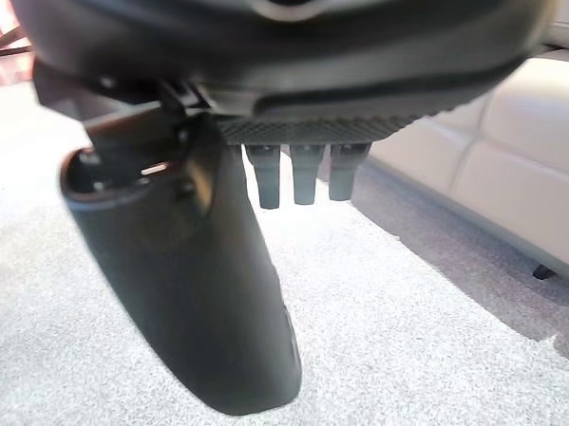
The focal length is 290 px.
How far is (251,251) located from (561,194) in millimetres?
589

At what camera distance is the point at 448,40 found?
0.046 meters

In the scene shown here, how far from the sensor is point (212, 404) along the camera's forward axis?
85 millimetres

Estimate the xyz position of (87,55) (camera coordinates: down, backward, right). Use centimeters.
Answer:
(-2.7, -4.9, -3.3)

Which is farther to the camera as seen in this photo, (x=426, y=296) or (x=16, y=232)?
(x=16, y=232)

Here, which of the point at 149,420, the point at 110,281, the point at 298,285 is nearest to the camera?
the point at 110,281

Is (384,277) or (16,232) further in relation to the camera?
(16,232)

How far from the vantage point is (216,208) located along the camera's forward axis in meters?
0.063

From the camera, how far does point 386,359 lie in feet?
1.473

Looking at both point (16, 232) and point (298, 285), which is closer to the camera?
point (298, 285)

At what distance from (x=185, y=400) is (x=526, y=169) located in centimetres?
65.7

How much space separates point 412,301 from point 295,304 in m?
0.215

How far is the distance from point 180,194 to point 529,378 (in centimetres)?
56.8

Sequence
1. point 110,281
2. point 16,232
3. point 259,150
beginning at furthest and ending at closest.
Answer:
point 16,232 > point 259,150 > point 110,281

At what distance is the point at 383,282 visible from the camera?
1.864 feet

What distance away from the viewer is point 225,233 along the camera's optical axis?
0.219 feet

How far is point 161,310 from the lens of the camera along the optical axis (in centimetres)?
6.7

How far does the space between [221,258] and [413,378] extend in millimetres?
475

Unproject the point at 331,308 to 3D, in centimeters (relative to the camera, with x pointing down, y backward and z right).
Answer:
(17.7, -52.8, 8.6)

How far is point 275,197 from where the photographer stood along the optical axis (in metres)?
0.127

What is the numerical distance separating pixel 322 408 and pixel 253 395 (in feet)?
1.288

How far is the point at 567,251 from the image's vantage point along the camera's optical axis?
1.624 feet

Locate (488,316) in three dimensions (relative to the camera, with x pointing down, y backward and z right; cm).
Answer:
(17.8, -49.4, 35.0)
